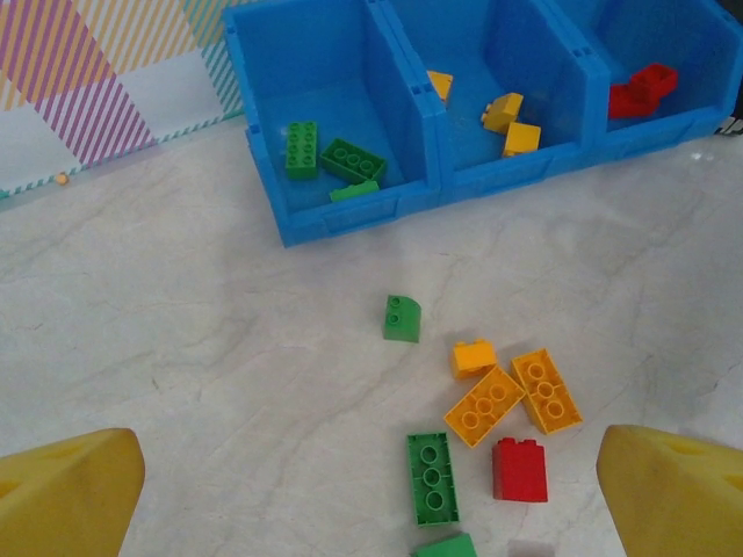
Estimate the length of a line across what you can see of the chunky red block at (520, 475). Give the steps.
True size ≈ 4.1 cm
Opposite edges: (520, 441), (520, 501)
Size in pixels = 501 - 441 = 60 px
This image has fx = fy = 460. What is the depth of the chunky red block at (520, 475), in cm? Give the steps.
Distance = focal length · true size / size in pixels = 460 · 4.1 / 60 = 31.4 cm
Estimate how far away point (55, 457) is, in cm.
7.7
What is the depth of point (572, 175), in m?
0.483
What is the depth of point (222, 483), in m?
0.361
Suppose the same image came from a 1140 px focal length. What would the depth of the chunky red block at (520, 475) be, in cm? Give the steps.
Distance = focal length · true size / size in pixels = 1140 · 4.1 / 60 = 77.9 cm
